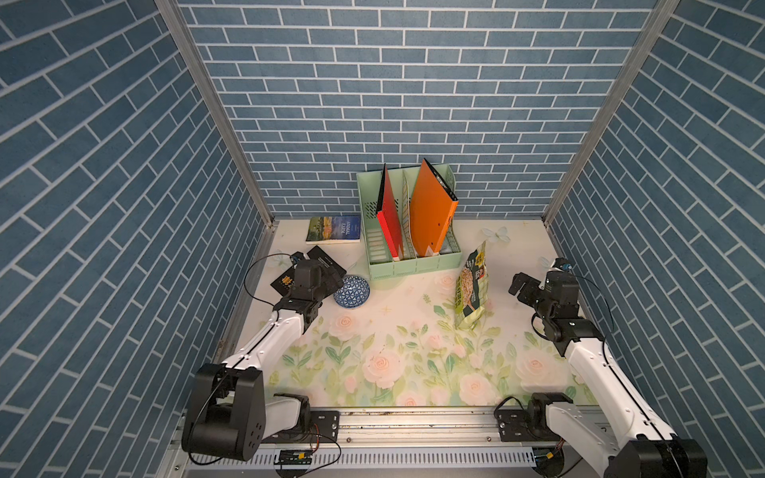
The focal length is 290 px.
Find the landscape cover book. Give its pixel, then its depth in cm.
(322, 230), 118.0 cm
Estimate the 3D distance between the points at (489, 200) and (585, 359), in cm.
78.4
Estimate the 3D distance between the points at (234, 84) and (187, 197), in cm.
35.9
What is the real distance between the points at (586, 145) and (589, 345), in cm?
74.1
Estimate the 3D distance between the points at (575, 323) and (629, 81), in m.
0.73
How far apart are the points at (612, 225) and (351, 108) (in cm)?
88.3
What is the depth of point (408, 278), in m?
1.04
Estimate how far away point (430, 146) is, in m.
1.01
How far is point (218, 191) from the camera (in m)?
0.92
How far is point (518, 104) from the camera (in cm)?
90.8
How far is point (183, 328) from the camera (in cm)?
76.7
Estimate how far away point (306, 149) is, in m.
1.02
